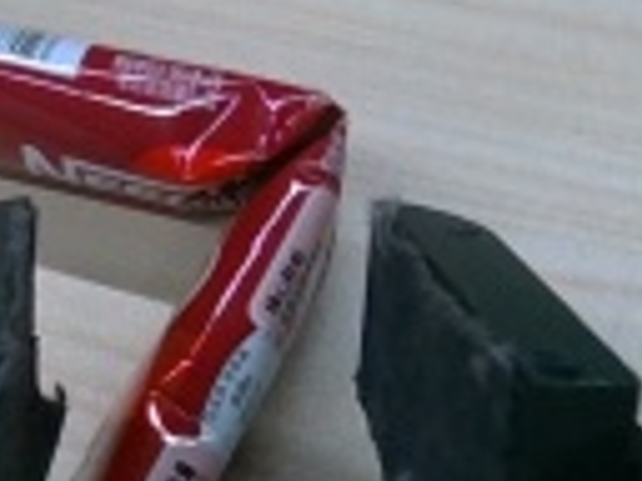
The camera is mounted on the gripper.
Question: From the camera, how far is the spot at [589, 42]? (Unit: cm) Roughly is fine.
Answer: 16 centimeters or so.

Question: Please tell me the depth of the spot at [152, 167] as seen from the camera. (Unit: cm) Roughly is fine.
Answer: It's about 11 centimeters away.

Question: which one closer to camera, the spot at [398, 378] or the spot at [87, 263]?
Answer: The spot at [398, 378] is in front.

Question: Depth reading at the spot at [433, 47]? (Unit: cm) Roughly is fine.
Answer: Its depth is about 15 centimeters.

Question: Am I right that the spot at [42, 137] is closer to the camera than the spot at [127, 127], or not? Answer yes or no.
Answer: no

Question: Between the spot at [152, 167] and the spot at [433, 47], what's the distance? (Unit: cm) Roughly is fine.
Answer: Best guess: 6 centimeters.

